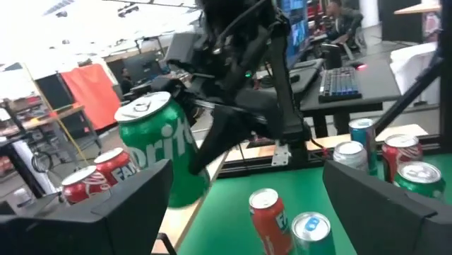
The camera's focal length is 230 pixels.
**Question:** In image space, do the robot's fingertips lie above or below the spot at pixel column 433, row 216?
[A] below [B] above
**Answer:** B

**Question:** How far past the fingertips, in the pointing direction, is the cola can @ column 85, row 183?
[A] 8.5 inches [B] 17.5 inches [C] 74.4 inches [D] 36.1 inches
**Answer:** A

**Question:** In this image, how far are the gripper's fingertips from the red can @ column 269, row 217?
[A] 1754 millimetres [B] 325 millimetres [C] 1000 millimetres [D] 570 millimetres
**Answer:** B

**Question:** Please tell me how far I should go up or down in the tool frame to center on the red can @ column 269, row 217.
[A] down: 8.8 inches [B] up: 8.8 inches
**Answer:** A

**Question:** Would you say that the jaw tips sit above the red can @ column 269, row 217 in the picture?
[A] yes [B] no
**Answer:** A

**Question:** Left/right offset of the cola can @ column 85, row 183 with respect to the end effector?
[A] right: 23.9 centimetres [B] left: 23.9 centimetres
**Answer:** B

